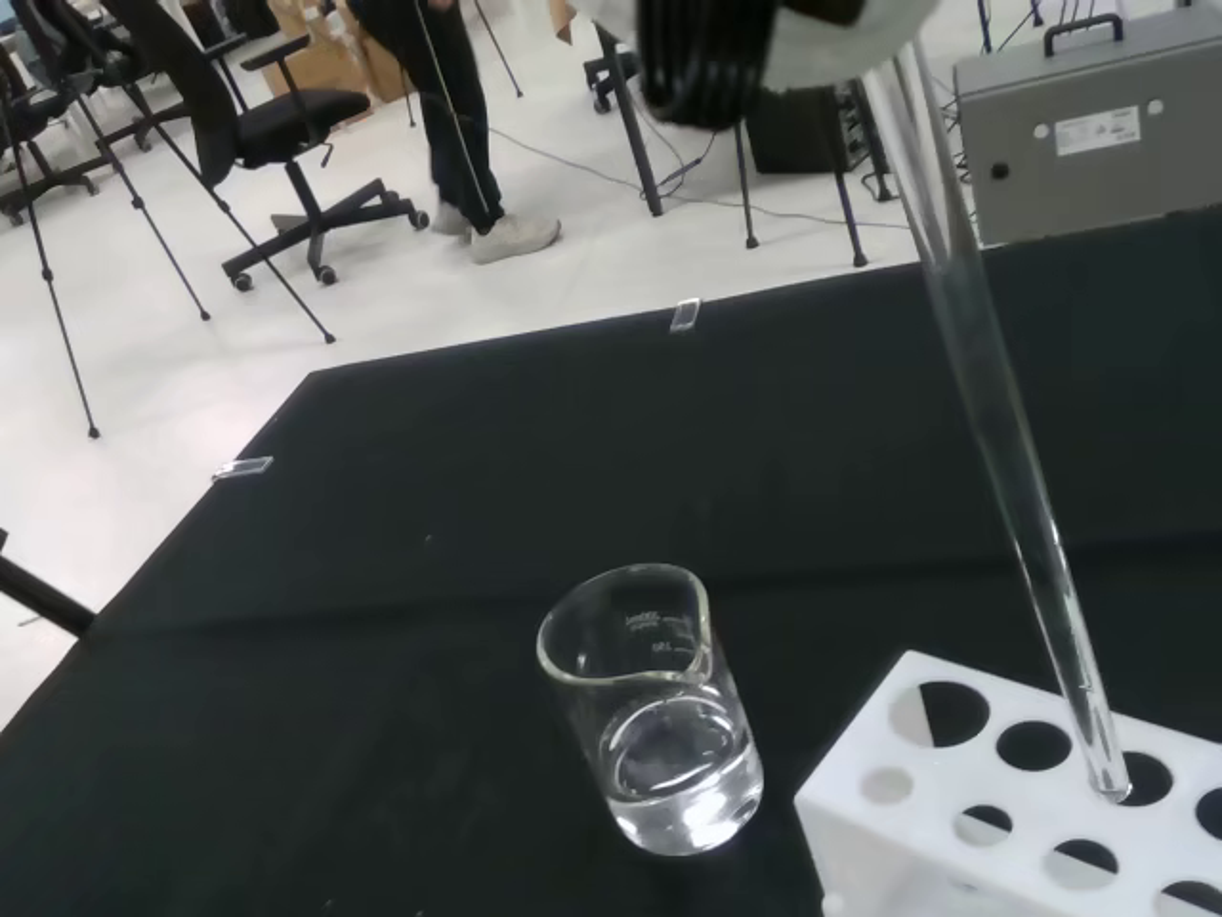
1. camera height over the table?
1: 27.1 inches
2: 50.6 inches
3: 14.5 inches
3
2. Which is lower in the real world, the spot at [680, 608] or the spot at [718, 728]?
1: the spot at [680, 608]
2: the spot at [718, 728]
2
